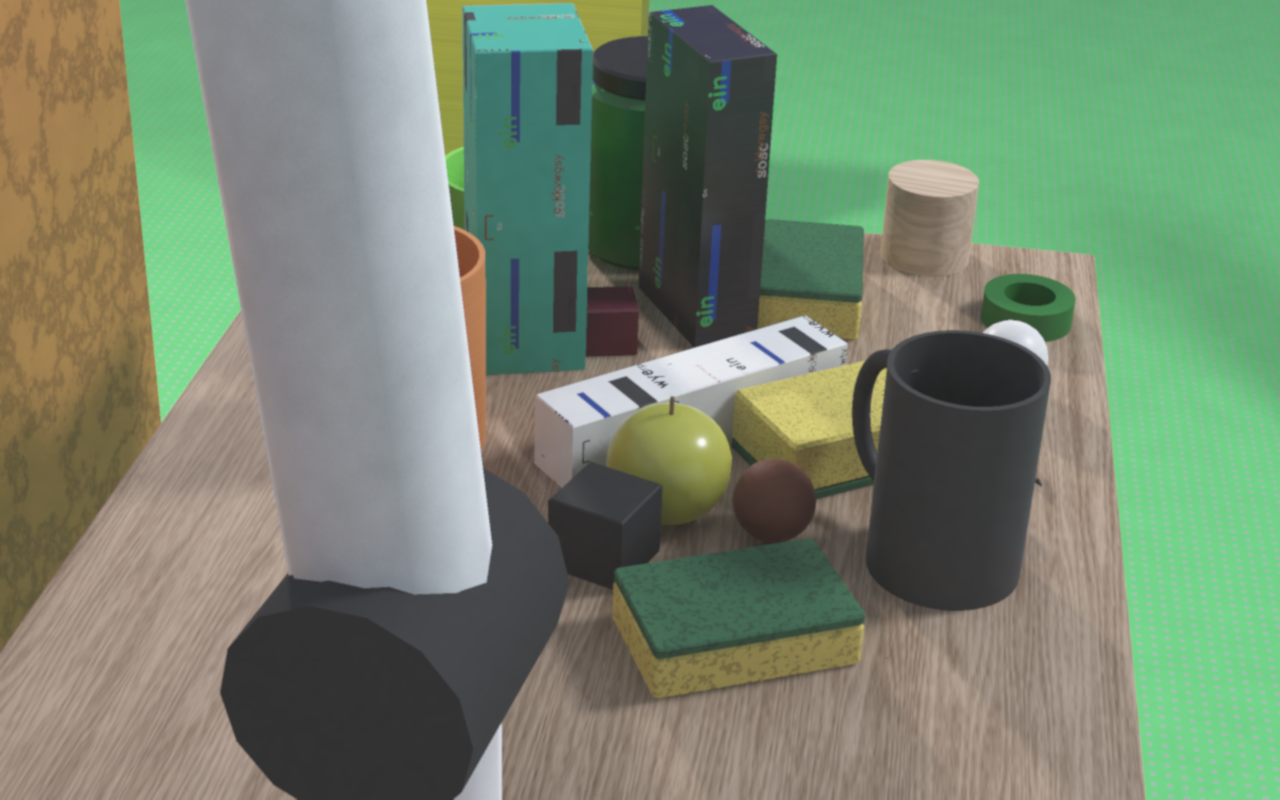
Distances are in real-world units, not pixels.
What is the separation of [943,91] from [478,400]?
2917 mm

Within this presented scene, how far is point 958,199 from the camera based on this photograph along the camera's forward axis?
128.0 cm

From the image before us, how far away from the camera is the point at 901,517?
976mm

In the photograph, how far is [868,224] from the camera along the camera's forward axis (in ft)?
10.94

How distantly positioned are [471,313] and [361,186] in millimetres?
459

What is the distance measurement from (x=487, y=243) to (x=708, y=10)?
0.20 m

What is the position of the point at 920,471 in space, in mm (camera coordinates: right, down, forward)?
(133, 34, 957)

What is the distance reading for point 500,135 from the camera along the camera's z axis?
1098mm

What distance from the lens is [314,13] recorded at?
56.4 cm

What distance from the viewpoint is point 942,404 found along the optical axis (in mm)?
935

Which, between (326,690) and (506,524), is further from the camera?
(506,524)

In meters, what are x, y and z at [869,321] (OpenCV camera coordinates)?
(0.142, -0.049, 1.248)

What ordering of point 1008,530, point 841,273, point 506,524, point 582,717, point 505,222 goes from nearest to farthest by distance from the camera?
1. point 506,524
2. point 582,717
3. point 1008,530
4. point 505,222
5. point 841,273

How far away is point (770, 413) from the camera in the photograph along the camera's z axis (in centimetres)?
107.4

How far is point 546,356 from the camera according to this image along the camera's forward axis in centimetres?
117.3

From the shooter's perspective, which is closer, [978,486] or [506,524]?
[506,524]

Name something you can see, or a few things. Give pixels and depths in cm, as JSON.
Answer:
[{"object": "sponge", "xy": [812, 275], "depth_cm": 122.8}, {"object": "ball", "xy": [774, 500], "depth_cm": 100.8}]

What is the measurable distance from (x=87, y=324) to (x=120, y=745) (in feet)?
1.82
